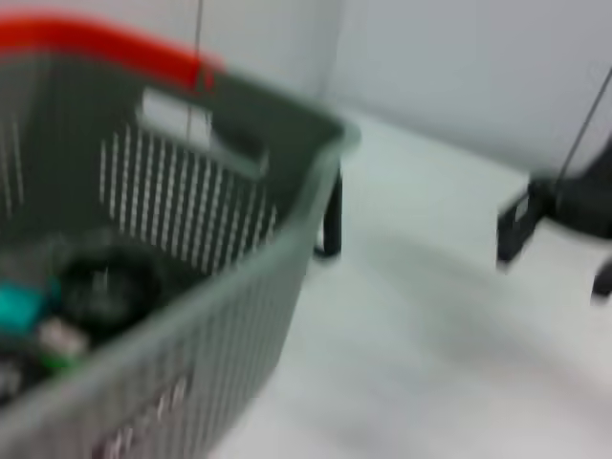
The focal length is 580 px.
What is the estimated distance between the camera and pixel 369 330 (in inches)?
18.75

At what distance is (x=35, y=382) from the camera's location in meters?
0.352

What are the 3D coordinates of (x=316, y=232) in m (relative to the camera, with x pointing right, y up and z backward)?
(0.010, 0.001, -0.338)

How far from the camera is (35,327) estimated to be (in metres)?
0.401

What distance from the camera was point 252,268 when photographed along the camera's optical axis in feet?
0.822

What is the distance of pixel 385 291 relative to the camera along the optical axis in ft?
1.731

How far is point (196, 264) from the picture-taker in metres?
0.454

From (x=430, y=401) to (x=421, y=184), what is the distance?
38.2 centimetres

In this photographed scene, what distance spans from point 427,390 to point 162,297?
0.677 ft

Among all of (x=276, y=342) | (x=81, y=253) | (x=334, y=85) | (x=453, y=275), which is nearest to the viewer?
(x=276, y=342)

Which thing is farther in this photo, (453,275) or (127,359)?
(453,275)

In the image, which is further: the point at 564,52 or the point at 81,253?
the point at 564,52

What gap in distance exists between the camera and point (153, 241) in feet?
1.523

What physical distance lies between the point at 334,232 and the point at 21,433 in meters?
0.355

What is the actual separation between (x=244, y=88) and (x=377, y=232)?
0.940 ft

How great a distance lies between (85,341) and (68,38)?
0.683 ft

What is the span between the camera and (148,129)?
42.3 centimetres

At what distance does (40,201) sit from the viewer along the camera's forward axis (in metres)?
0.458

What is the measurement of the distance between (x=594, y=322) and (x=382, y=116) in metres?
0.513

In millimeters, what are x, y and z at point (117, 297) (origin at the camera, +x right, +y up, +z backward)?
(-131, -46, -419)

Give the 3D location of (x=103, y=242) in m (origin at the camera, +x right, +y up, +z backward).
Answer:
(-0.161, -0.007, -0.482)

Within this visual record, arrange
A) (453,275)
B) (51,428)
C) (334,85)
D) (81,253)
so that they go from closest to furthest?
(51,428) < (81,253) < (453,275) < (334,85)

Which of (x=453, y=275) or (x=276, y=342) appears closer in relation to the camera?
(x=276, y=342)
